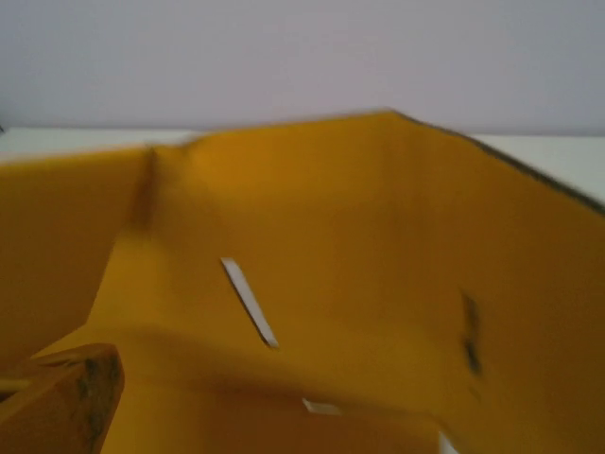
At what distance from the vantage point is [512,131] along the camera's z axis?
0.449 m

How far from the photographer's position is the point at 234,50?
1.483 ft

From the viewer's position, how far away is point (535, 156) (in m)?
0.410

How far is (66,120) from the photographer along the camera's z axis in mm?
585

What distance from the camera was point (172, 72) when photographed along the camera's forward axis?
1.610ft

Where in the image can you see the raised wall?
(529,284)

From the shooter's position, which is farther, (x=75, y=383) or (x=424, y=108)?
(x=424, y=108)

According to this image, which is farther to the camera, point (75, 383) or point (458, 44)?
point (458, 44)

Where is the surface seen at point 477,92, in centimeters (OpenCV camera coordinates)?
(20.1, -15.6, 42.5)

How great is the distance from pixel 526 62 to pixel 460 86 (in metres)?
0.067

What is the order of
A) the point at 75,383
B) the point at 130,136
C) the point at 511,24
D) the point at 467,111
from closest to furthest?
1. the point at 75,383
2. the point at 511,24
3. the point at 467,111
4. the point at 130,136

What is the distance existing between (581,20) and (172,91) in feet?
1.577

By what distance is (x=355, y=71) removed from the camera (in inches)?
17.27

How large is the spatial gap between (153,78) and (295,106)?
7.89 inches

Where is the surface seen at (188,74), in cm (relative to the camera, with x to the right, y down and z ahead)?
(-15.4, -20.2, 48.8)

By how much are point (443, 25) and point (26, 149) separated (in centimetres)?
60.5

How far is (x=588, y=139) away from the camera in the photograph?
0.423 metres

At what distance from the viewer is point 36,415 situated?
2.65 inches
